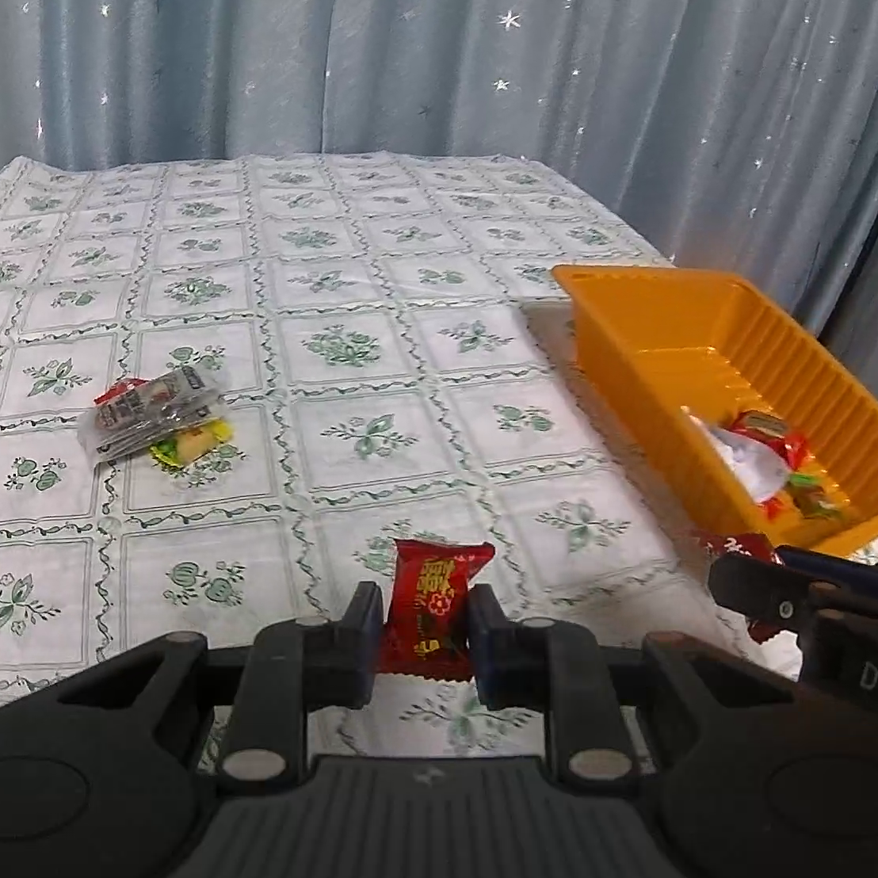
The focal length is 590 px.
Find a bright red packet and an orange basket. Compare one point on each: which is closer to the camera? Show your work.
Bright red packet: pixel (423, 643), depth ≈ 14.4 cm
Orange basket: pixel (661, 338), depth ≈ 45.9 cm
Depths: 14.4 < 45.9
Answer: bright red packet
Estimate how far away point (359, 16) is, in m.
0.610
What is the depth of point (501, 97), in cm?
74.0
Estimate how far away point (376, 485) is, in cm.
32.2
